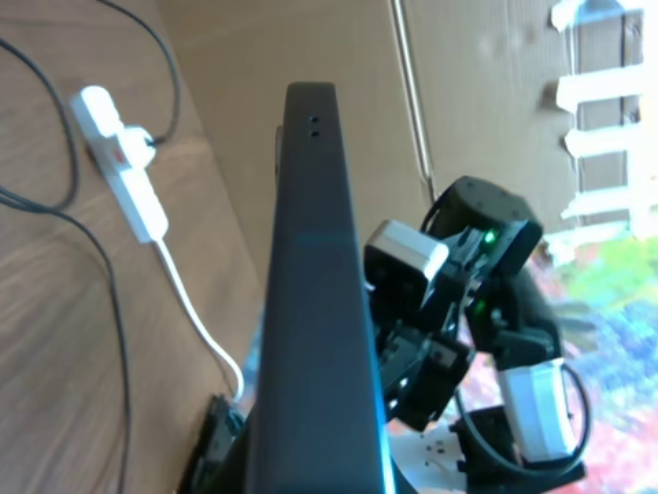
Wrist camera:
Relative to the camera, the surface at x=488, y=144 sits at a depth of 941 mm.
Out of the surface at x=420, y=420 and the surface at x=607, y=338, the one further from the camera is the surface at x=607, y=338.
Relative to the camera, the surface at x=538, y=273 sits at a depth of 1077 mm.
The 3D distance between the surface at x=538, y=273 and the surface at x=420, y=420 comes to 895 mm.
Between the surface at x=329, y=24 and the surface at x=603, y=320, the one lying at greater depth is the surface at x=603, y=320.
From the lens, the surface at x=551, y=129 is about 924 mm away.
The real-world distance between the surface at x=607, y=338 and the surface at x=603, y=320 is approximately 61 mm.
